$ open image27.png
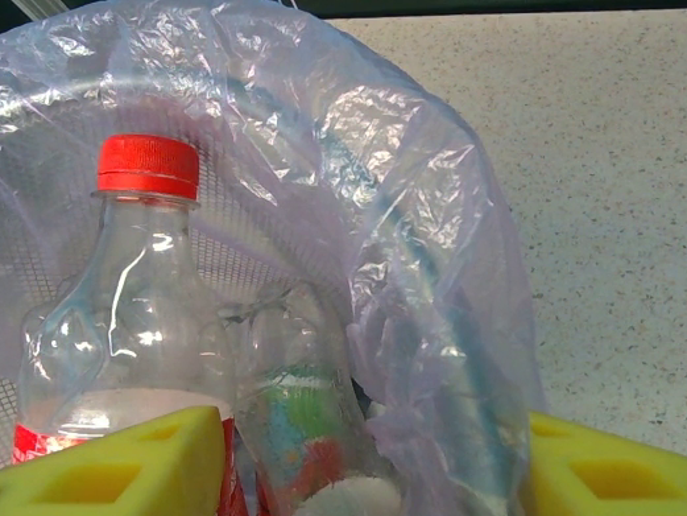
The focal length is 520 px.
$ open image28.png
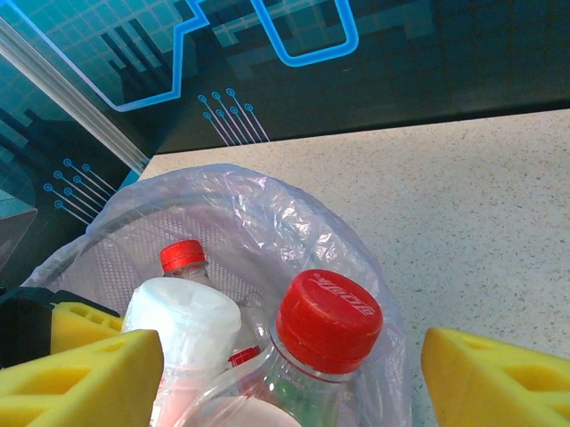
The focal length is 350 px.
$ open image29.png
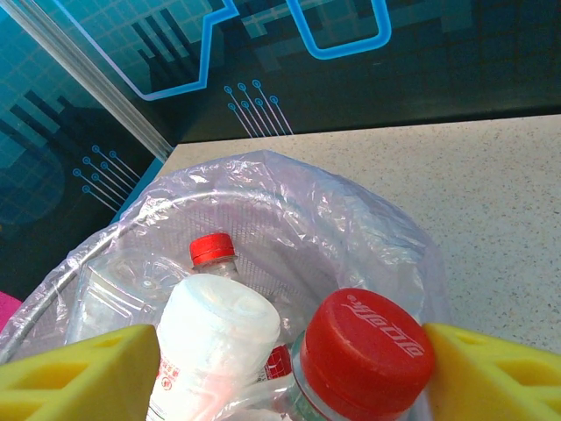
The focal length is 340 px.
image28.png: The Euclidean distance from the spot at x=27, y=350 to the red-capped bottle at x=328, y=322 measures 18.9 centimetres.
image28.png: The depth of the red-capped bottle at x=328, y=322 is 9.7 centimetres.
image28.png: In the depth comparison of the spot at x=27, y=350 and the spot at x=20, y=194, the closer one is the spot at x=27, y=350.
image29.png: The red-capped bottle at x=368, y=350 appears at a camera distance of 7.8 centimetres.
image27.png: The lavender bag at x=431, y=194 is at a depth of 8.4 centimetres.
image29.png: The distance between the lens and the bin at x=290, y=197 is 16.9 centimetres.
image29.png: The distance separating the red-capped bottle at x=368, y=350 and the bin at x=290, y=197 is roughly 10.0 centimetres.
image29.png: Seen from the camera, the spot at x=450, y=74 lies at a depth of 47.5 centimetres.
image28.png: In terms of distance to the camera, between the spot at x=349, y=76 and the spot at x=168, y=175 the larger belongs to the spot at x=349, y=76.
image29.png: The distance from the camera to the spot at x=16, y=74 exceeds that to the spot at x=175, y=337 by 53.8 centimetres.
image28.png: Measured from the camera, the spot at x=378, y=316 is 10.2 centimetres away.
